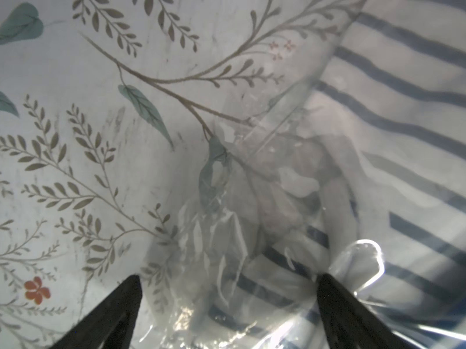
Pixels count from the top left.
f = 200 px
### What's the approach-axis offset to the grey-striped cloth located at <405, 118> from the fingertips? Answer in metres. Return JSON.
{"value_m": 0.032}

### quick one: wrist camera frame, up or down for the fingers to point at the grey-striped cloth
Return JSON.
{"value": "up"}

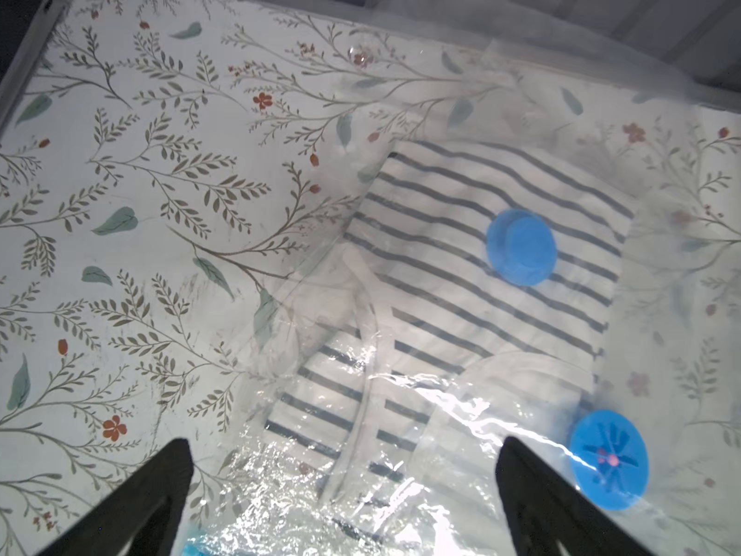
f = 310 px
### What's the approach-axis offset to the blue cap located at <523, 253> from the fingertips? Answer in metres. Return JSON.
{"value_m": 0.143}

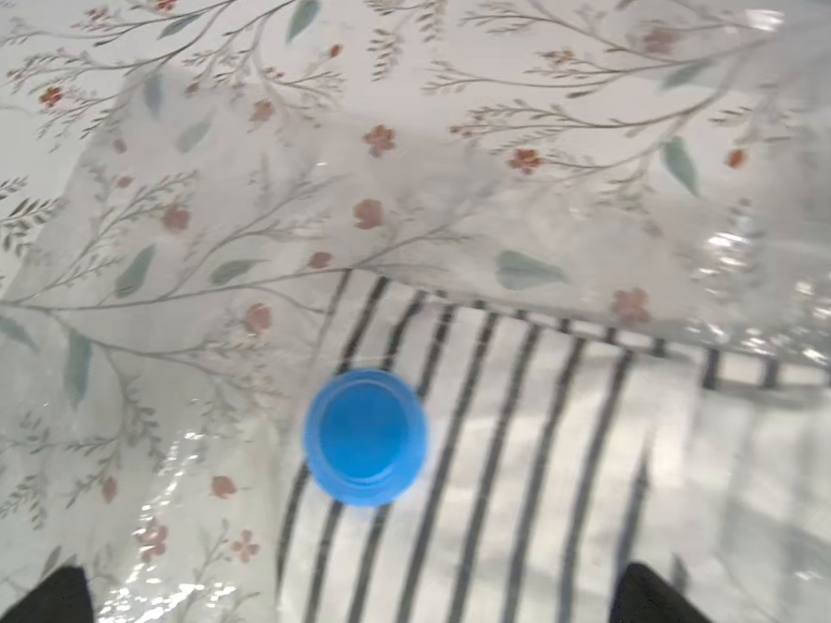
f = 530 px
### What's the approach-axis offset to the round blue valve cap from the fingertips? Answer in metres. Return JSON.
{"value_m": 0.103}

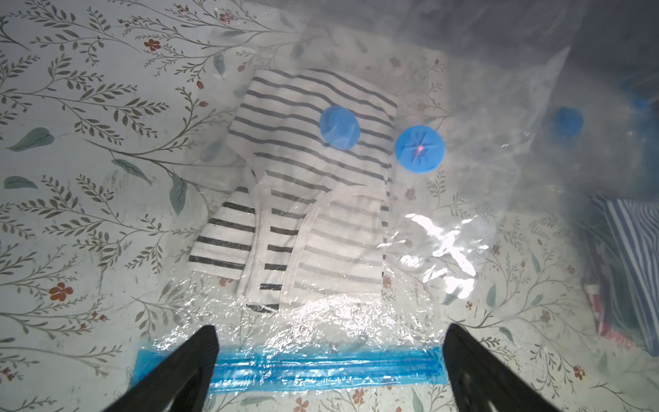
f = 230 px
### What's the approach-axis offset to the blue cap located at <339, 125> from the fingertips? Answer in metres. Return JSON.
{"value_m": 0.244}

